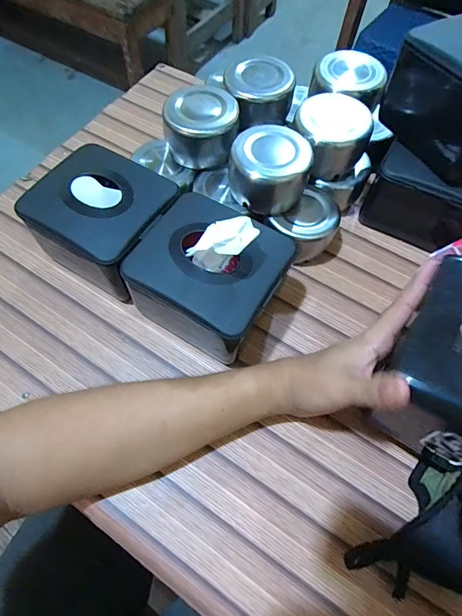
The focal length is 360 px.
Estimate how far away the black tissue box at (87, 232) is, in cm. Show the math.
Opposite edges: (14, 208), (179, 193)
Physical size ≈ 17.8 cm
Size in pixels = √((179 - 14)² + (208 - 193)²) = 166 px
Depth = focal length × physical size / size in pixels = 360 × 17.8 / 166 = 38.6 cm
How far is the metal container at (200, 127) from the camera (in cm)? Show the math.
Opposite edges: (200, 85), (200, 170)
Physical size ≈ 9.5 cm
Size in pixels = 170 - 85 = 85 px
Depth = focal length × physical size / size in pixels = 360 × 9.5 / 85 = 40.2 cm
